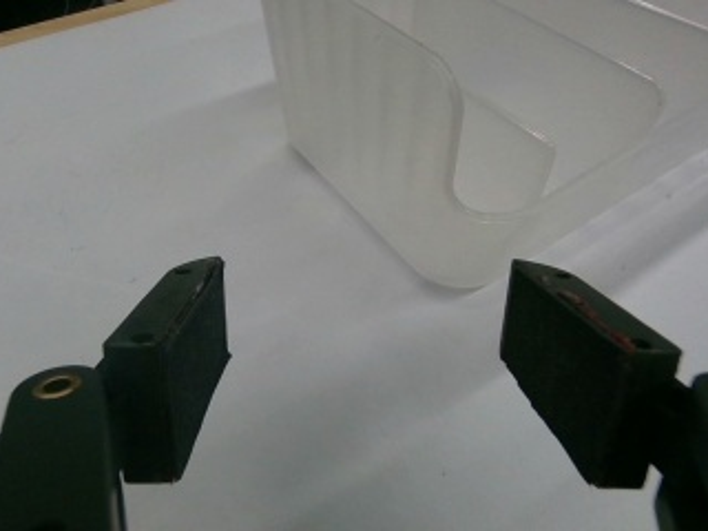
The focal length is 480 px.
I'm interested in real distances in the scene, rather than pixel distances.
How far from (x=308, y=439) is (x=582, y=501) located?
8.4 centimetres

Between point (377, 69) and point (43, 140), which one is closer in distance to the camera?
point (377, 69)

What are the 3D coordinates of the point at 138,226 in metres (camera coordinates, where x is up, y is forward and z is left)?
(0.017, 0.206, 0.096)

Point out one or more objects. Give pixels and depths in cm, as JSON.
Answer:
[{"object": "box", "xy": [423, 167], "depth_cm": 14.8}]

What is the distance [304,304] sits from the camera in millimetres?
186

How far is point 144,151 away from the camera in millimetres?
236

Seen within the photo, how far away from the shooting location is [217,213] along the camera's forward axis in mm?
213

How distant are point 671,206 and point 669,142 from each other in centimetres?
4.5

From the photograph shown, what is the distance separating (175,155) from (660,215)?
0.229m

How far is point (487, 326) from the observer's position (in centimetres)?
18.4

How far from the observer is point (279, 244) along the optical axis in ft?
0.667

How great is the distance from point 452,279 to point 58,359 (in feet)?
0.484

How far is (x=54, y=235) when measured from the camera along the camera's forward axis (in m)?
0.201

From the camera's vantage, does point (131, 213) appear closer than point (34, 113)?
Yes

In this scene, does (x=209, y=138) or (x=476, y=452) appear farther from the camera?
(x=209, y=138)

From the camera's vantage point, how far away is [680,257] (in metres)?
0.209

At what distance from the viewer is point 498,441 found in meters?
0.157

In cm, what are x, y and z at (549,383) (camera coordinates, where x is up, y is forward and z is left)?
(-2.2, 9.0, -3.5)
